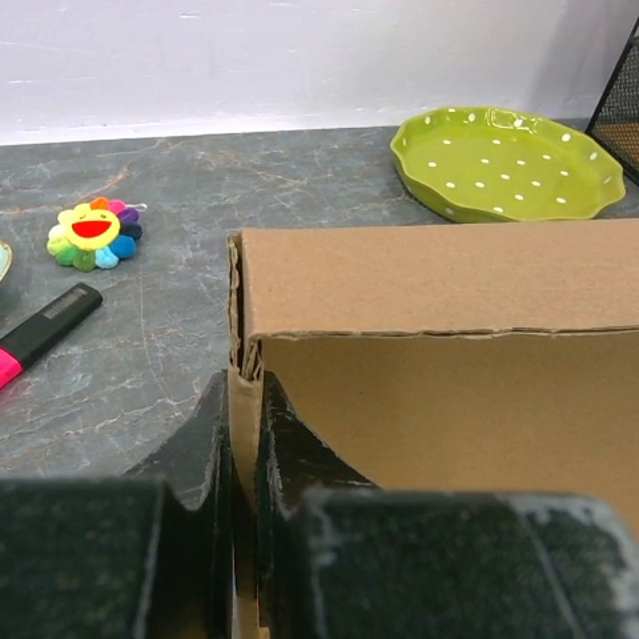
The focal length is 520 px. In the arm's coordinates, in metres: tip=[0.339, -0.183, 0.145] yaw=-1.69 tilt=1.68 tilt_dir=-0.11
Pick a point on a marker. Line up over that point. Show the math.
Marker: pixel (12, 356)
Going straight down, the gripper lands at: (249, 386)
Offset right in the image ~ -0.143 m
Offset up in the image ~ 0.115 m
Image right, in the arm's axes = (cos(yaw), sin(yaw)) = (cos(-1.69), sin(-1.69)) = (-0.119, -0.993)
Image up, in the arm's axes = (-sin(yaw), cos(yaw)) = (0.993, -0.119)
Move = offset right * image right + offset up * image up = -0.143 * (-0.119, -0.993) + 0.115 * (0.993, -0.119) = (0.131, 0.128) m
Goal = tip + move = (0.339, -0.183) + (0.131, 0.128) = (0.470, -0.055) m
Length of the move = sqrt(0.131**2 + 0.128**2) = 0.183 m
Already lined up (within 0.02 m)? 0.183 >= 0.02, so no
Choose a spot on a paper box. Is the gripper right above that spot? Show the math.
Paper box: pixel (477, 356)
Going straight down, the gripper lands at: (249, 386)
Offset right in the image ~ 0.075 m
Offset up in the image ~ 0.021 m
Image right, in the arm's axes = (cos(yaw), sin(yaw)) = (cos(-1.69), sin(-1.69)) = (-0.119, -0.993)
Image up, in the arm's axes = (-sin(yaw), cos(yaw)) = (0.993, -0.119)
Move = offset right * image right + offset up * image up = 0.075 * (-0.119, -0.993) + 0.021 * (0.993, -0.119) = (0.012, -0.077) m
Goal = tip + move = (0.339, -0.183) + (0.012, -0.077) = (0.351, -0.260) m
Length of the move = sqrt(0.012**2 + (-0.077)**2) = 0.078 m
Lined up (within 0.02 m)? 0.078 >= 0.02, so no
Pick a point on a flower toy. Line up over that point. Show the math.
Flower toy: pixel (97, 233)
Going straight down, the gripper lands at: (249, 386)
Offset right in the image ~ -0.115 m
Offset up in the image ~ 0.230 m
Image right, in the arm's axes = (cos(yaw), sin(yaw)) = (cos(-1.69), sin(-1.69)) = (-0.119, -0.993)
Image up, in the arm's axes = (-sin(yaw), cos(yaw)) = (0.993, -0.119)
Move = offset right * image right + offset up * image up = -0.115 * (-0.119, -0.993) + 0.230 * (0.993, -0.119) = (0.242, 0.087) m
Goal = tip + move = (0.339, -0.183) + (0.242, 0.087) = (0.581, -0.096) m
Length of the move = sqrt(0.242**2 + 0.087**2) = 0.257 m
Already lined up (within 0.02 m)? 0.257 >= 0.02, so no
